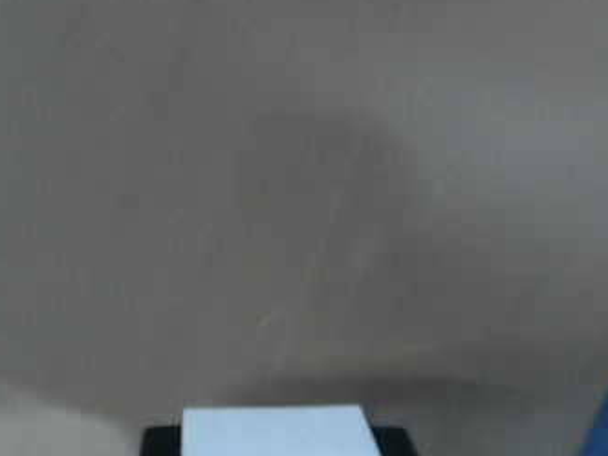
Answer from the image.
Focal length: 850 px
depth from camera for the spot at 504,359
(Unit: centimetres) Approximately 18.9 centimeters.
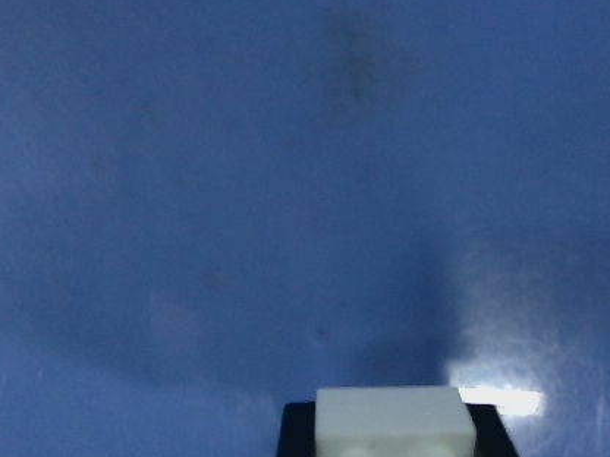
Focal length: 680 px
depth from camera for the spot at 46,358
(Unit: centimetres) Approximately 16.1 centimeters.
